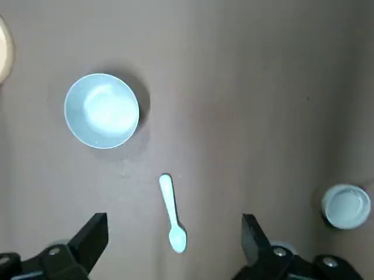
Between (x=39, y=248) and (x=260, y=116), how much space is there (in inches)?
19.70

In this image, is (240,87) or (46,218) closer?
(240,87)

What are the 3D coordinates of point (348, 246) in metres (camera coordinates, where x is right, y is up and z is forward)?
(0.327, -0.216, 0.452)

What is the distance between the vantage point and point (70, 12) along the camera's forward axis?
14.87 inches

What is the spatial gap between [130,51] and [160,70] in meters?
0.060

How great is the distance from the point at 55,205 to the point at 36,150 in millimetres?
111

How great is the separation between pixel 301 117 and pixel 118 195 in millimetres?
367

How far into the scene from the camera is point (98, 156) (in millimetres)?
419

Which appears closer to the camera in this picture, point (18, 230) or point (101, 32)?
point (101, 32)

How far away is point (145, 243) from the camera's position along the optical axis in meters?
0.449

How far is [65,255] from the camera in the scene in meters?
0.093

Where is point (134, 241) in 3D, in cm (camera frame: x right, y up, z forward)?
(-10.4, -20.2, 44.7)

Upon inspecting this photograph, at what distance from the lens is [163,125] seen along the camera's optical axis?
410 mm

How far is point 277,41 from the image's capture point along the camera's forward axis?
38.7cm

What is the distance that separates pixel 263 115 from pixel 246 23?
160 mm

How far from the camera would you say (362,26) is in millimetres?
383

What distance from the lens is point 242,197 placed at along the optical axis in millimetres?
433

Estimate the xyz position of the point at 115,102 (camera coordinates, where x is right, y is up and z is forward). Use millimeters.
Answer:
(-125, 65, 397)

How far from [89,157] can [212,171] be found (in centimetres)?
22.9

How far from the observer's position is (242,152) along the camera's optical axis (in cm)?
41.8

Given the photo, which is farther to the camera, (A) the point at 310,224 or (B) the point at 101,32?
(A) the point at 310,224
